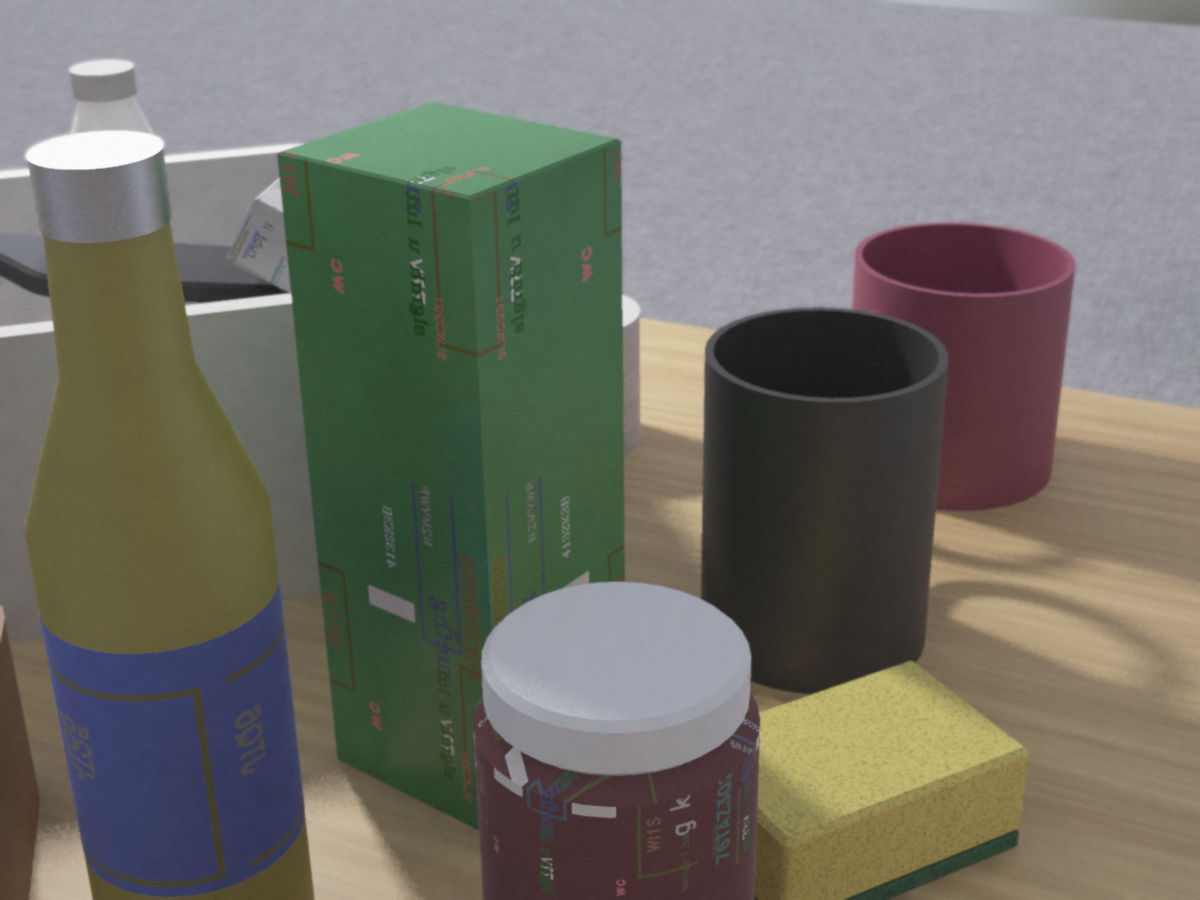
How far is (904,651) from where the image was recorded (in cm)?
60.0

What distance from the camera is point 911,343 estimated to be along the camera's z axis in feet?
1.972

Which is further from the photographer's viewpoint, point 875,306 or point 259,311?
point 875,306

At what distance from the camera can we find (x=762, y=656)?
59.5 centimetres

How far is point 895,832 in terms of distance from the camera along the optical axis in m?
0.489

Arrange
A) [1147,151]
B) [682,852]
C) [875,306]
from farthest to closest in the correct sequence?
[1147,151] → [875,306] → [682,852]

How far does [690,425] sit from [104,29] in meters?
4.379

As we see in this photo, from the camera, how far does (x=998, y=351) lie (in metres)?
0.681

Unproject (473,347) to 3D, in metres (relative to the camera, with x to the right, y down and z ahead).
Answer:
(-0.033, -0.027, 0.453)

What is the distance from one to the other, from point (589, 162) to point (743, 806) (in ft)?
0.591

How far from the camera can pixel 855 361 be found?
62.1 cm

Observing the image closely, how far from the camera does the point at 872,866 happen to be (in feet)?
1.606

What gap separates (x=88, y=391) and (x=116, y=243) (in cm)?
3.7

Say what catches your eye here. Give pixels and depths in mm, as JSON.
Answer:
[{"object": "jar", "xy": [617, 749], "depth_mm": 378}, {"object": "box", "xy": [452, 409], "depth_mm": 467}]

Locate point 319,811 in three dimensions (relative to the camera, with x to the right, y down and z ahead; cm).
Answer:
(-8.9, 11.4, 54.1)

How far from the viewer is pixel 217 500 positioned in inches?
16.20

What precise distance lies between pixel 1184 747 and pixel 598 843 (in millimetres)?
263

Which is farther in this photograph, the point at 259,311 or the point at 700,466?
the point at 700,466
